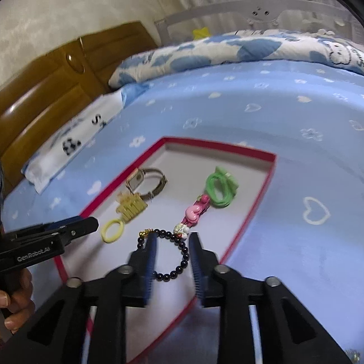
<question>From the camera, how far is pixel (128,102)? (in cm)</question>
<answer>67.2 cm</answer>
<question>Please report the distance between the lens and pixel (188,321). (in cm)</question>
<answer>11.6 cm</answer>
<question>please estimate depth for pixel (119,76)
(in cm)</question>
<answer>89.8 cm</answer>
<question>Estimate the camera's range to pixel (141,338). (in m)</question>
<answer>0.109 m</answer>
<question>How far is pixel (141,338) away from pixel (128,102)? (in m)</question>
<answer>0.778 m</answer>
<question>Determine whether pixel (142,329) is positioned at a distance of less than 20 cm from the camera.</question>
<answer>Yes</answer>
